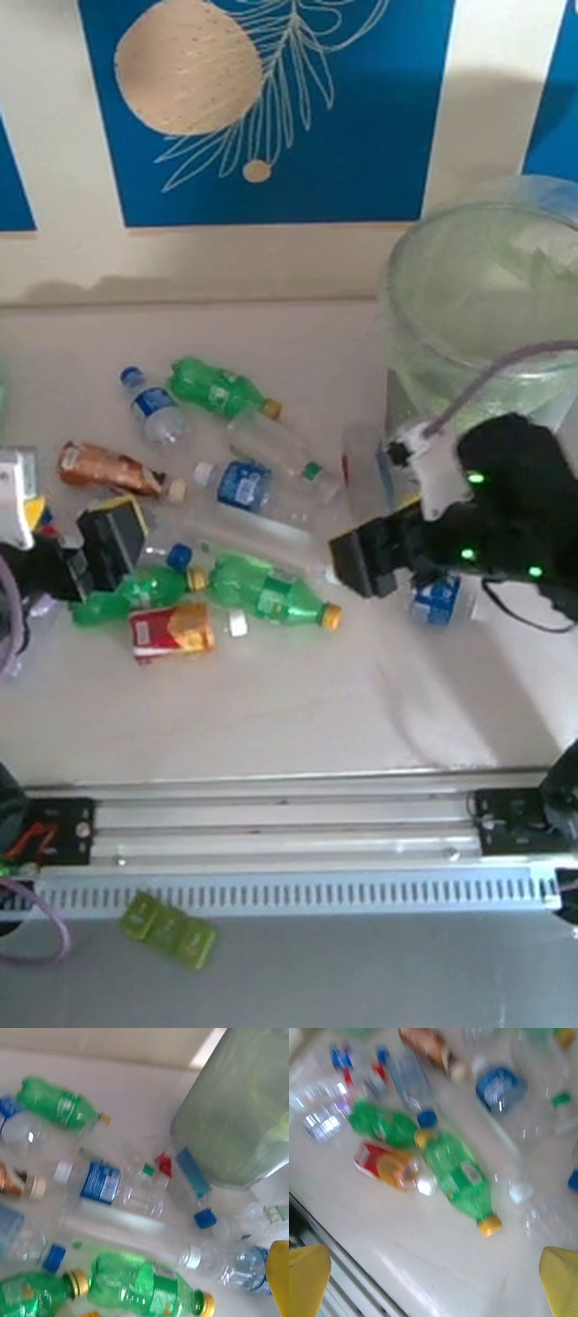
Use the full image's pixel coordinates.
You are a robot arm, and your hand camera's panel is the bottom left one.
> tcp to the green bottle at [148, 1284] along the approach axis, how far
Ignoring sideways offset, the green bottle at [148, 1284] is ahead of the fingertips along the gripper's pointing direction by 0.175 m.
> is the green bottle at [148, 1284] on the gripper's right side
Yep
